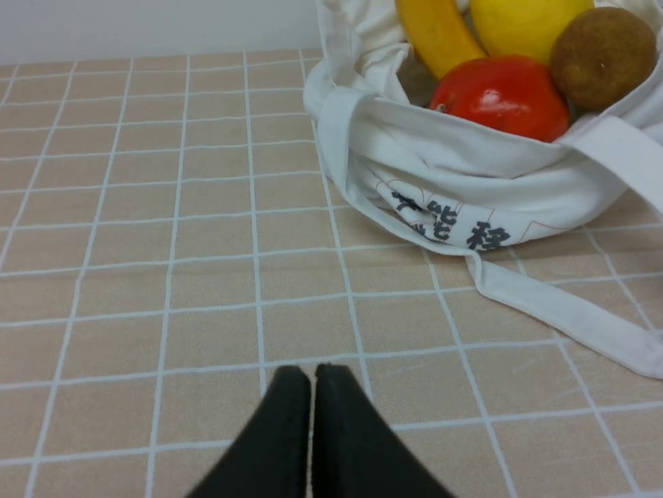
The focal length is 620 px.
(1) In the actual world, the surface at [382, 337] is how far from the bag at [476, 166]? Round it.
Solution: Approximately 10 cm.
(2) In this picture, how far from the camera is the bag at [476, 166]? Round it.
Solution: Approximately 32 cm.
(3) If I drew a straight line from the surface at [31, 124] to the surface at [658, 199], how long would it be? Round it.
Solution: Approximately 40 cm.
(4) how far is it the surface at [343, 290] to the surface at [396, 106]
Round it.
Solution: Approximately 10 cm.
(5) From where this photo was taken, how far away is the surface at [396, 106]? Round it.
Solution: Approximately 33 cm.
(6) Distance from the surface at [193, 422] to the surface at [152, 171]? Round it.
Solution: Approximately 20 cm.
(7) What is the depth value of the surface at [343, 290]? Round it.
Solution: Approximately 33 cm.
